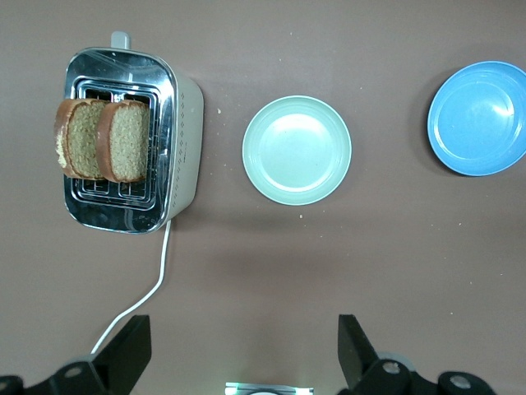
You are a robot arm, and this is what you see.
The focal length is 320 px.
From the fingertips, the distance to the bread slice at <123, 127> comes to 328 millimeters.
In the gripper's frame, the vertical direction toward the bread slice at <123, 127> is up.
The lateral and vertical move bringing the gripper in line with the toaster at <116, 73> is 185 millimeters to the left and 206 millimeters up.
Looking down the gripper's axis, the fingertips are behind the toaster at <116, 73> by 266 millimeters.
